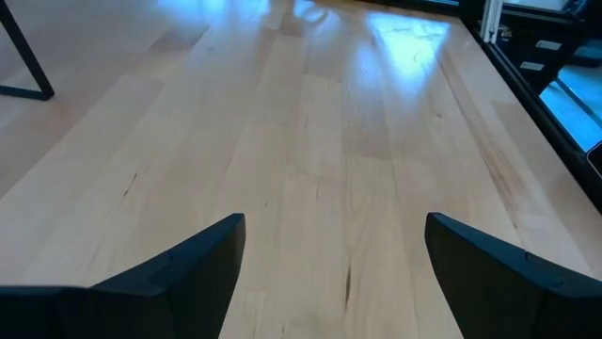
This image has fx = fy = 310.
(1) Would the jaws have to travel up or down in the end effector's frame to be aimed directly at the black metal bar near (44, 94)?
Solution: up
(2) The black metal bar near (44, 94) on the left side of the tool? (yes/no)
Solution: yes
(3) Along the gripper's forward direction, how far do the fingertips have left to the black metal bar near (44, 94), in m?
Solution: 0.182 m
